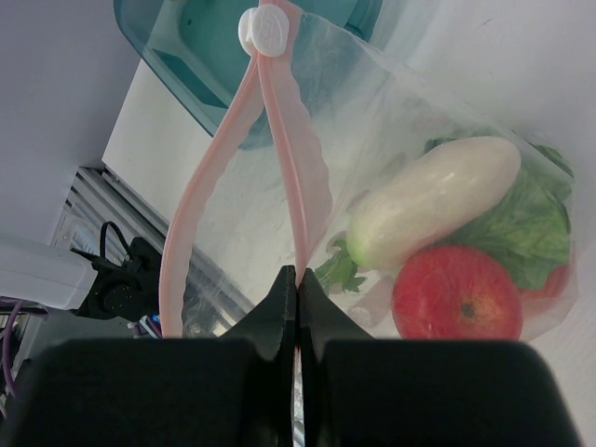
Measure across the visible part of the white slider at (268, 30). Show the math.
Actual span ~ 1.8 cm
Opposite edges: (238, 30), (289, 30)
Span in the image = 289 - 238 = 51 px
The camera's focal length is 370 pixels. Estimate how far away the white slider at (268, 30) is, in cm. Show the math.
Distance = focal length * actual span / span in the image = 370 * 1.8 / 51 = 13.1 cm
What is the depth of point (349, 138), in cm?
41.1
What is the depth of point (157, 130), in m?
0.568
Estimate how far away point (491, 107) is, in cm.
34.6
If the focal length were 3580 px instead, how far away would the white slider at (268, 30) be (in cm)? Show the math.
Distance = focal length * actual span / span in the image = 3580 * 1.8 / 51 = 126.4 cm
